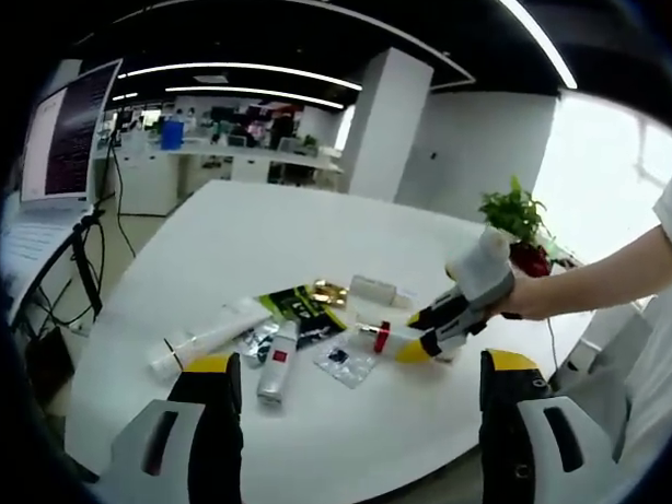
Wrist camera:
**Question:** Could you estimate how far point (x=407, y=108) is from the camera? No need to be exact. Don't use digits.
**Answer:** Two hundred forty-three centimetres

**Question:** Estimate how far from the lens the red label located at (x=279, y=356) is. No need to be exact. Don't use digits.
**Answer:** Twenty-three centimetres

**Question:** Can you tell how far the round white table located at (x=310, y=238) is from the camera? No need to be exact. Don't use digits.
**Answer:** Sixty centimetres

